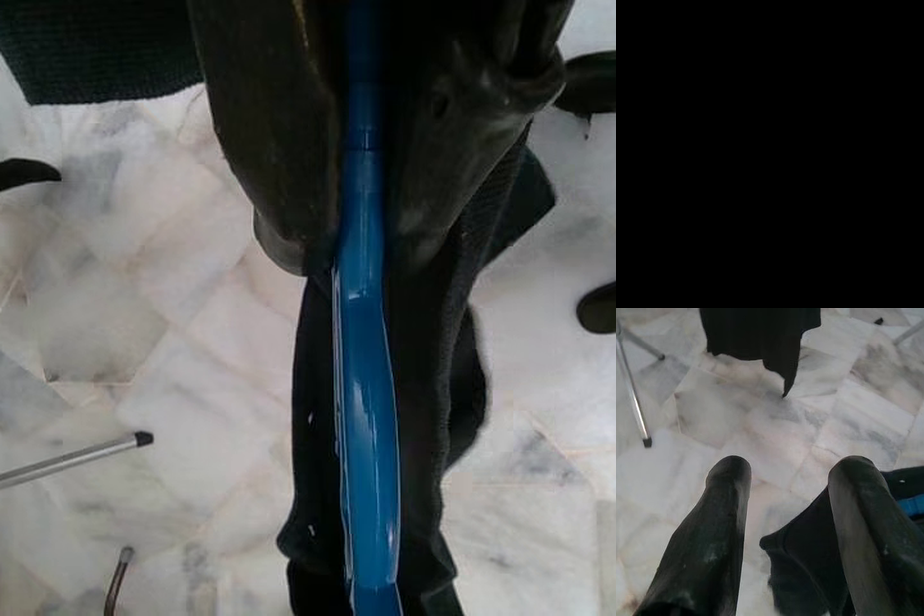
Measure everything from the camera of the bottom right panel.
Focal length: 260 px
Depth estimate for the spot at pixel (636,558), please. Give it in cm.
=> Approximately 71.6 centimeters.
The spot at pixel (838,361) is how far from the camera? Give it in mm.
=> I'd say 1092 millimeters.
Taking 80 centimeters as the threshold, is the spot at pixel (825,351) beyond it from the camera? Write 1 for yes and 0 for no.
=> 1
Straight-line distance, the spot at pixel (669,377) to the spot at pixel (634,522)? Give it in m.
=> ~0.593 meters
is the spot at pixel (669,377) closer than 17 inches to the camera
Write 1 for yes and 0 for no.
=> 0
